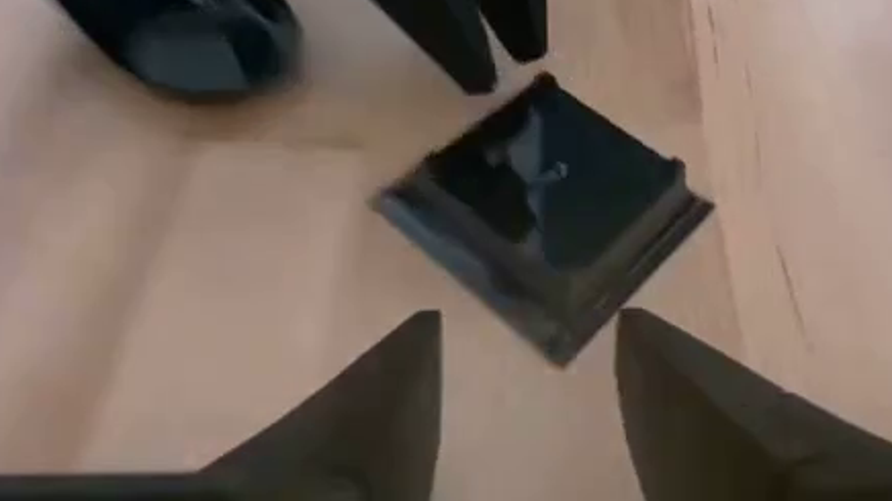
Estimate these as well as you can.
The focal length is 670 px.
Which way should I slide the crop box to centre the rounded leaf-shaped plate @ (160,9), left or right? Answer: left
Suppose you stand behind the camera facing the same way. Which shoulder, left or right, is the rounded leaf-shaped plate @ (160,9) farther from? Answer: right
